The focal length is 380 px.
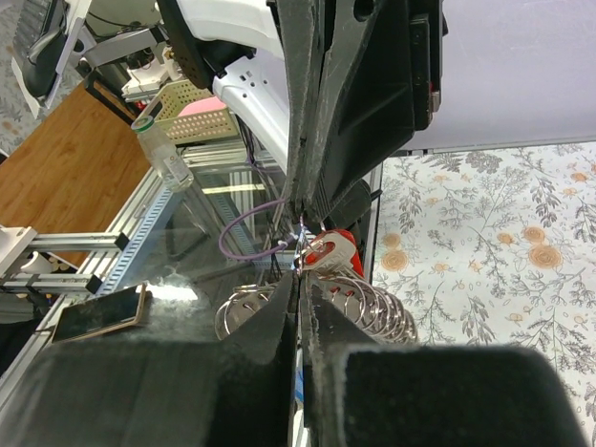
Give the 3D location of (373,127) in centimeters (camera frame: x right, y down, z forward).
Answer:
(3.5, -4.4, 17.1)

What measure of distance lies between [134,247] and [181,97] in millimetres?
595

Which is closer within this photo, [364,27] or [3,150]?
[364,27]

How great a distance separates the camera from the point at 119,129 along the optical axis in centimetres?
226.3

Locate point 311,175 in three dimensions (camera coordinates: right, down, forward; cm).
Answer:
(0.5, -1.8, 14.0)

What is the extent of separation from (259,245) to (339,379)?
63.8 cm

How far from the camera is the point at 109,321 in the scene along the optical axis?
24.53 inches

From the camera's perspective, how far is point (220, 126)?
0.936 m

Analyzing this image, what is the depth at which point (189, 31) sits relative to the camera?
438 mm

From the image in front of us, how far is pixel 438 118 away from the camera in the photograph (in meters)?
0.732

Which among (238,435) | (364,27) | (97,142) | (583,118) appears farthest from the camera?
(97,142)

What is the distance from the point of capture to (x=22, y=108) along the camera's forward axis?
1.889m

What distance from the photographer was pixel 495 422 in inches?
1.16

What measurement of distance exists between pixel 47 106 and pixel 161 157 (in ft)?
0.858

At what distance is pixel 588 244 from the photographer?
49.7 centimetres

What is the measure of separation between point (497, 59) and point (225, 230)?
558 mm

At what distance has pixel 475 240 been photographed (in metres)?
0.551

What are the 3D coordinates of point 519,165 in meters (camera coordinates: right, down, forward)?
(0.375, -0.098, 0.626)

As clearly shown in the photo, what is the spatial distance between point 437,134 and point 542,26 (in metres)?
0.240

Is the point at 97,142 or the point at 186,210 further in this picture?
the point at 97,142

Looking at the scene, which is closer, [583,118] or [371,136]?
[371,136]

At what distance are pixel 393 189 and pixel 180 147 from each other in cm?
60.0

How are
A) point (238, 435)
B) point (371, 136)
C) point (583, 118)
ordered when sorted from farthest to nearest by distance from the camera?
1. point (583, 118)
2. point (371, 136)
3. point (238, 435)
